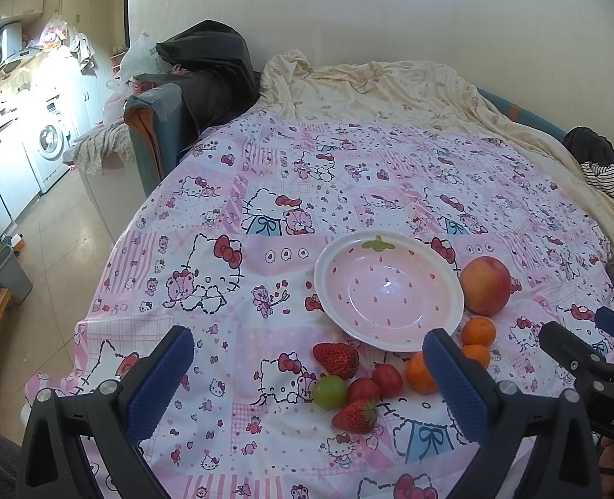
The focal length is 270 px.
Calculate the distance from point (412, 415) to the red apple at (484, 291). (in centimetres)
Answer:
18.7 cm
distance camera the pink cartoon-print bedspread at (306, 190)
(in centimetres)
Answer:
49.7 cm
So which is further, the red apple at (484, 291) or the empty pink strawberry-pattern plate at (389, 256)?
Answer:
the empty pink strawberry-pattern plate
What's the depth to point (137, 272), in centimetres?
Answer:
31.4 cm
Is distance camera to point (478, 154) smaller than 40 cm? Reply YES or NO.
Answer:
NO
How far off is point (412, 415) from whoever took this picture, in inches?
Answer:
8.1 in
